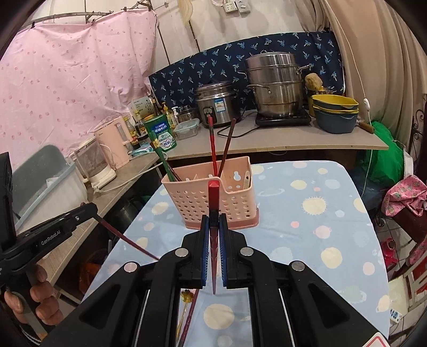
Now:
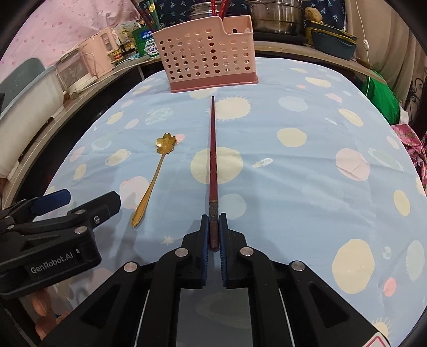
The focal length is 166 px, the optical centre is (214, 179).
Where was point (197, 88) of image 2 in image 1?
hidden
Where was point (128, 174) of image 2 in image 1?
hidden
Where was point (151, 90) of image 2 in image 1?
[169, 215]
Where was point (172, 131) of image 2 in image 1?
hidden
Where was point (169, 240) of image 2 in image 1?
out of view
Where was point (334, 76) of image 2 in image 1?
[334, 179]
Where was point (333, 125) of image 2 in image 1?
hidden
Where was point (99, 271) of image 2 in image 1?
out of view
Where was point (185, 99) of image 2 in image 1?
hidden
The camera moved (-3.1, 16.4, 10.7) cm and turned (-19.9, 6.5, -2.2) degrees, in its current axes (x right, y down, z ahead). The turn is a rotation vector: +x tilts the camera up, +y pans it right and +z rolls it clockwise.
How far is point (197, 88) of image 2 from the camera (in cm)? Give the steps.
Same point in image 1: hidden, so can't triangulate
Depth by eye ≈ 29.4 cm
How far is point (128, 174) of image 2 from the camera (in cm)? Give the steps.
Same point in image 1: hidden, so can't triangulate
Depth by eye ≈ 18.3 cm
